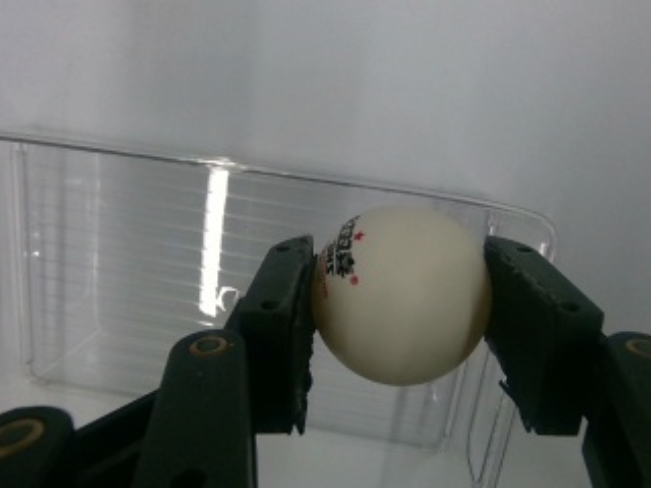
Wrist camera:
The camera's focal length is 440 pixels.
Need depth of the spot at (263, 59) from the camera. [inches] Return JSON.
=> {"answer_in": 8.8}
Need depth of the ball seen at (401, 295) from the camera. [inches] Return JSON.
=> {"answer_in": 3.0}
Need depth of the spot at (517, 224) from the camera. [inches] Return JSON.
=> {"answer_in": 8.9}
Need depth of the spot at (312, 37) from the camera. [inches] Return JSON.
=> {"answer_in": 8.5}
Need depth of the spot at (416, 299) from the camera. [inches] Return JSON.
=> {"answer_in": 3.0}
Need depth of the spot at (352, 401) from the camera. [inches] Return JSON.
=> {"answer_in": 10.4}
